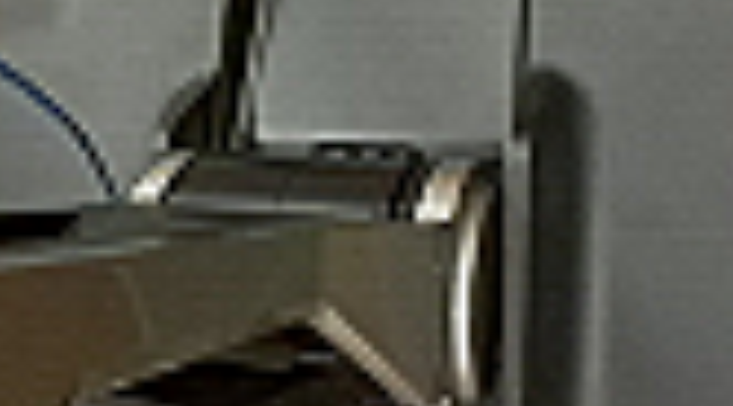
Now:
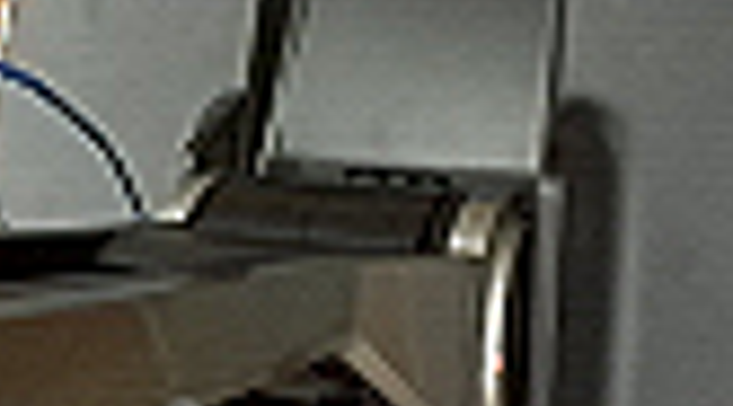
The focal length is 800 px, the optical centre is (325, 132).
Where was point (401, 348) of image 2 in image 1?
[368, 310]
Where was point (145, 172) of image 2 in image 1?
[118, 156]
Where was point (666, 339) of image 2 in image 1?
[636, 299]
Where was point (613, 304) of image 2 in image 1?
[583, 267]
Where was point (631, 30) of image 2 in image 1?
out of view
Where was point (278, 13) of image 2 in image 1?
out of view
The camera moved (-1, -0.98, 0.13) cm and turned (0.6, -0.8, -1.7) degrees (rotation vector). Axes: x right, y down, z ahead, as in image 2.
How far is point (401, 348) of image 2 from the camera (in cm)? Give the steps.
In image 1: (368, 310)
Lens distortion: small
Without the rotation = (368, 310) rotated by (-0.6, 0.8, 1.7) degrees = (374, 320)
Shift in y = 320 - 348 = -28 px
Pixels from centre = 320 - 132 = 188 px
Depth = (focal length * move down - pixels from centre * move ahead) / shift = (800 * (-0.98) - 188 * 0.13) / (-28) = (-784 - 24.44) / (-28) = -808.44 / (-28) = 28.9 cm
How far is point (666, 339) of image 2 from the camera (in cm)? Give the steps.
In image 1: (636, 299)
Lens distortion: small
Without the rotation = (636, 299) rotated by (-0.6, 0.8, 1.7) degrees = (644, 318)
Shift in x = 644 - 666 = -22 px
Pixels from centre = 644 - 325 = 319 px
Depth = (focal length * move right - pixels from centre * move ahead) / shift = (800 * (-1) - 319 * 0.13) / (-22) = (-800 - 41.47) / (-22) = -841.47 / (-22) = 38.2 cm
